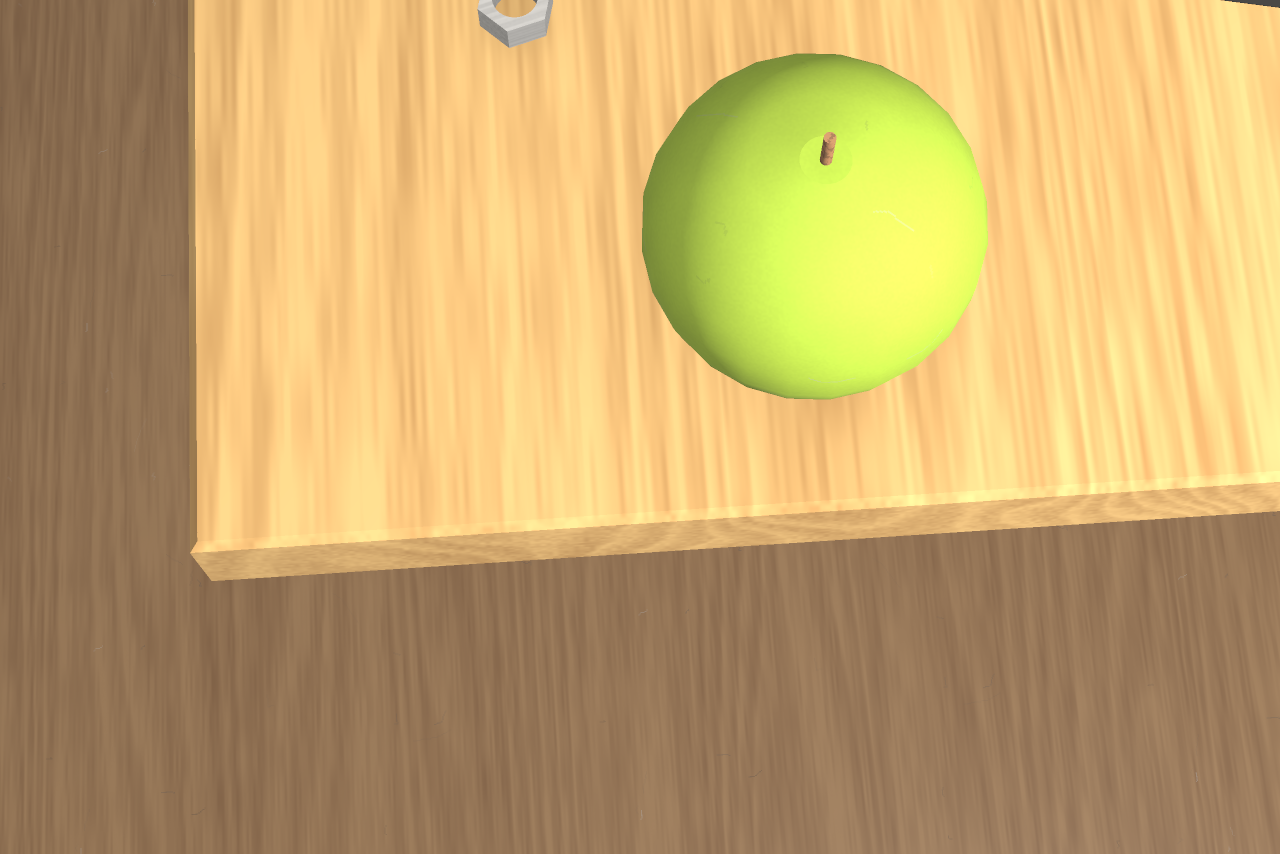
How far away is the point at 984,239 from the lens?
458 mm

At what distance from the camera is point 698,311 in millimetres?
450

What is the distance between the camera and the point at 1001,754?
4.131 feet

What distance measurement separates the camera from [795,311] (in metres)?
0.438

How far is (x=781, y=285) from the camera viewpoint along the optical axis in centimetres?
43.7

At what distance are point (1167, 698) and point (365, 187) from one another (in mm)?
872

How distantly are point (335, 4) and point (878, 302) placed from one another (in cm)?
16.6

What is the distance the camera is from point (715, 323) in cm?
44.8

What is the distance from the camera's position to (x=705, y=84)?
51.7 centimetres

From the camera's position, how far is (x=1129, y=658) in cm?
127.6

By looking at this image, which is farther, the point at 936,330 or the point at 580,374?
the point at 580,374

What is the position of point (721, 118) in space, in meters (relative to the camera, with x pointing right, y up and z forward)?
(0.017, 0.063, 0.447)

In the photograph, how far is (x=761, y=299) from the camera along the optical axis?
439mm

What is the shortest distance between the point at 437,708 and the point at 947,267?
865 millimetres

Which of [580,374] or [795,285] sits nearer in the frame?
[795,285]

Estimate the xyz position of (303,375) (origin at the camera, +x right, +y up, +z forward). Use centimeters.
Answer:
(-7.6, 1.2, 49.4)

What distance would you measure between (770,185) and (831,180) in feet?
0.040

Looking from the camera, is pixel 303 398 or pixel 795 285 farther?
pixel 303 398

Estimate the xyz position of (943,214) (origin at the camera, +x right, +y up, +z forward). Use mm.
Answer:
(61, 43, 442)

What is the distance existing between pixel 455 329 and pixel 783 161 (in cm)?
9.8

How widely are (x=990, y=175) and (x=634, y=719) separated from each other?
2.606 feet
